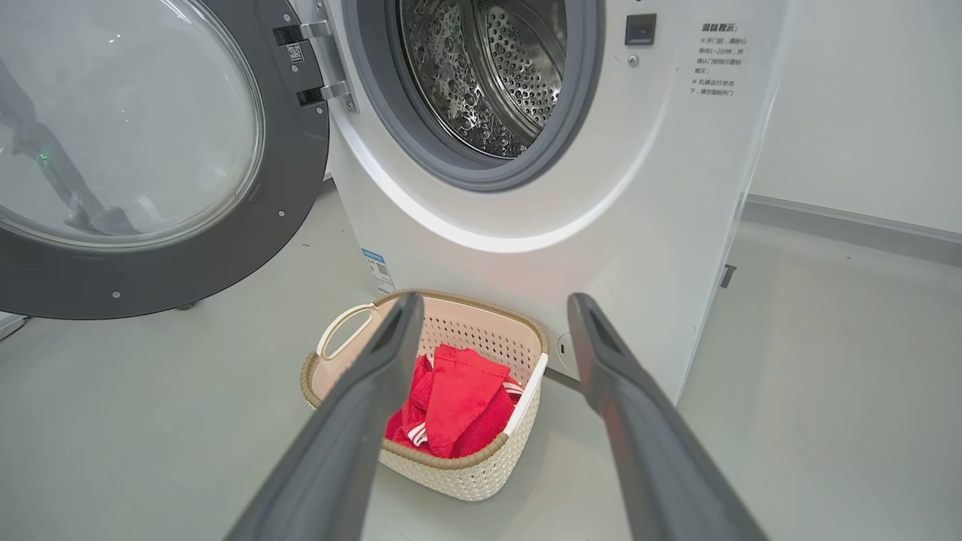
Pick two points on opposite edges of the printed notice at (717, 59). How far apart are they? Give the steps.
True size: about 3.2 cm
Edge pixels: (693, 55), (743, 64)
Size in the image = sqrt((743 - 693)^2 + (64 - 55)^2) = 51 px
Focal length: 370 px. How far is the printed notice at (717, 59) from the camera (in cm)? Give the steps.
Depth = focal length * true size / size in the image = 370 * 3.2 / 51 = 23.2 cm
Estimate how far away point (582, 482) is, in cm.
44.5
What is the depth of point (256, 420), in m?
0.585
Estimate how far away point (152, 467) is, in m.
0.534
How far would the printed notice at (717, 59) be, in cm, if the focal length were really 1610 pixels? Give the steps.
Depth = focal length * true size / size in the image = 1610 * 3.2 / 51 = 101.0 cm
